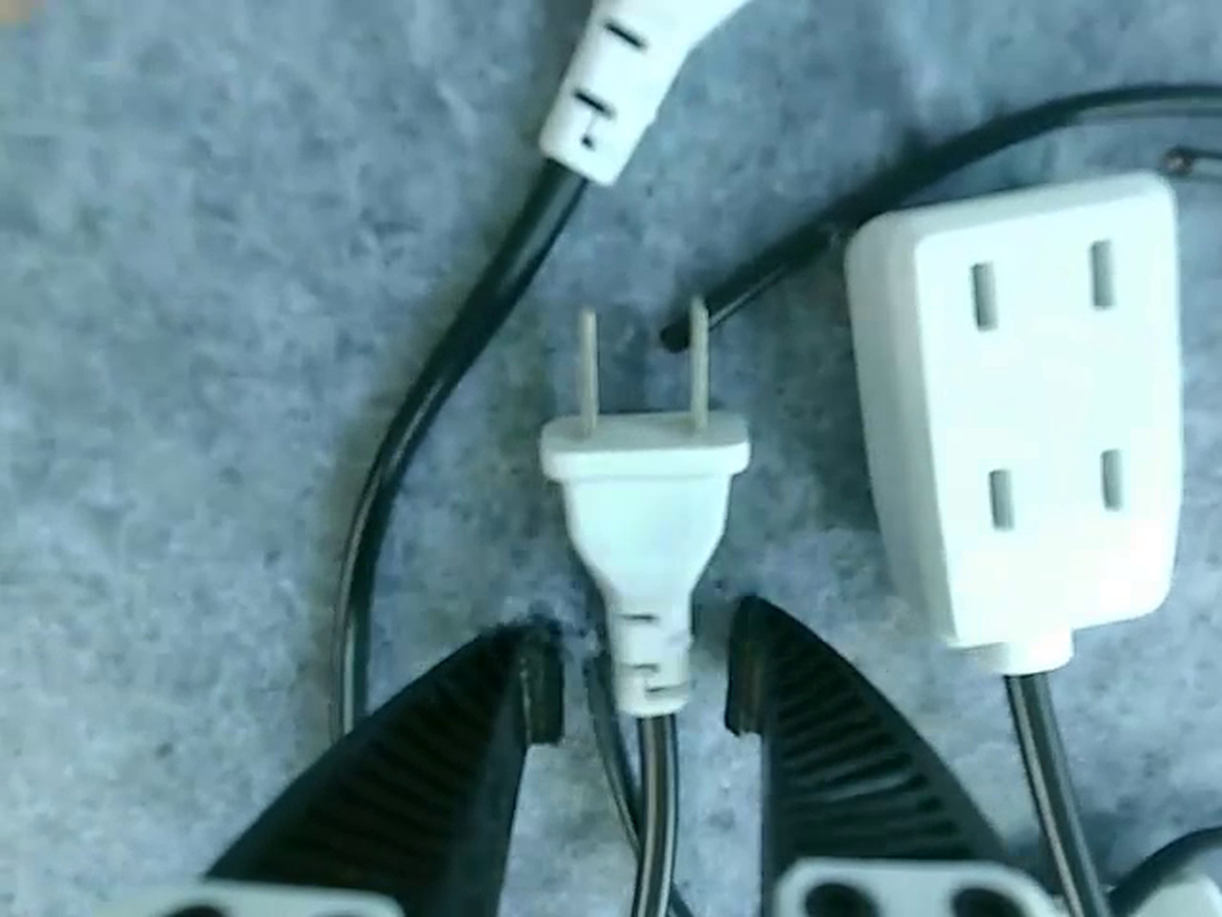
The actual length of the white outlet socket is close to 5.5 cm.
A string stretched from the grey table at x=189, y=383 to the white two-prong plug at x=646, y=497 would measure 5.5 cm.
